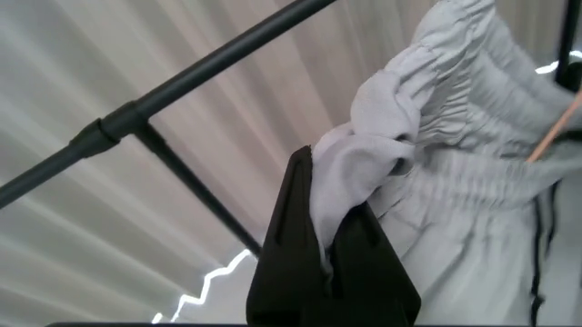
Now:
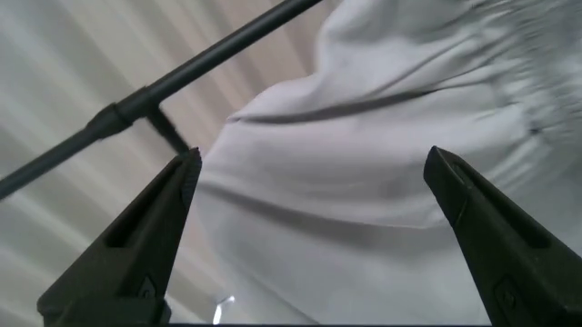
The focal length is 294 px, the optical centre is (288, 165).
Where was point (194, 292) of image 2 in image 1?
[182, 265]
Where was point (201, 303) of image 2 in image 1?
[189, 277]
